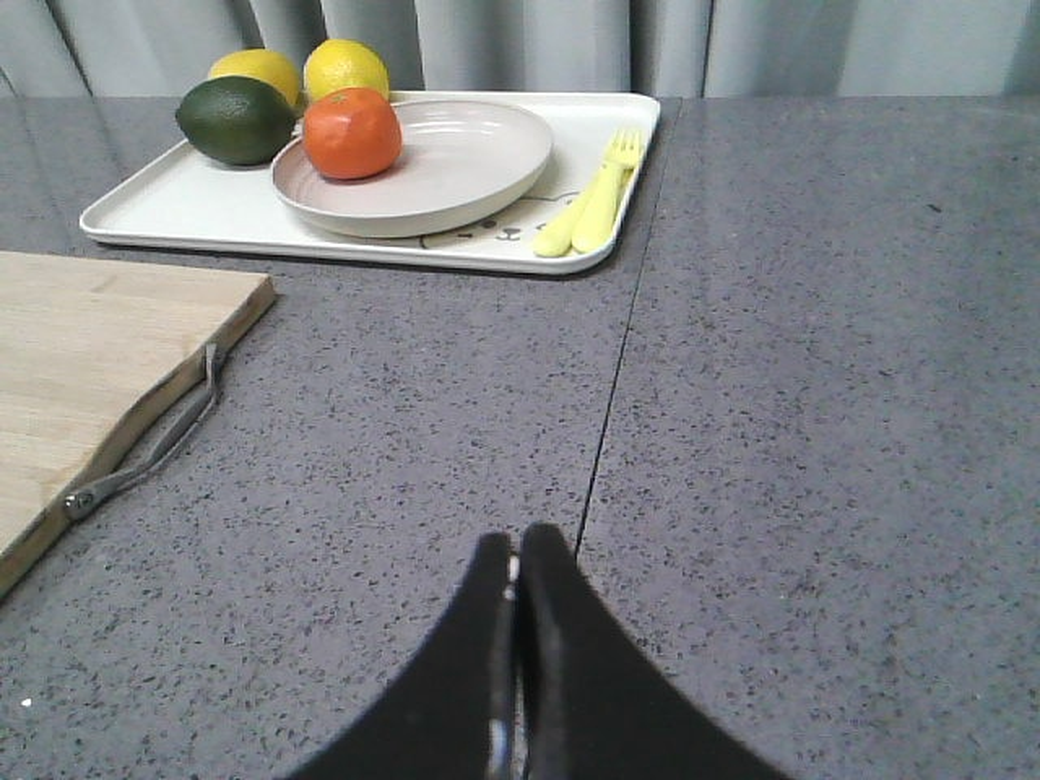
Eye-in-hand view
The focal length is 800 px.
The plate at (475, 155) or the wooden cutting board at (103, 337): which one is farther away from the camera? plate
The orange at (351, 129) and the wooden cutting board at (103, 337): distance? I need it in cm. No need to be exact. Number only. 22
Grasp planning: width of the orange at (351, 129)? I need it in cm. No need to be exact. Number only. 7
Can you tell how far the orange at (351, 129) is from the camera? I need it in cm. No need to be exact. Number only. 56
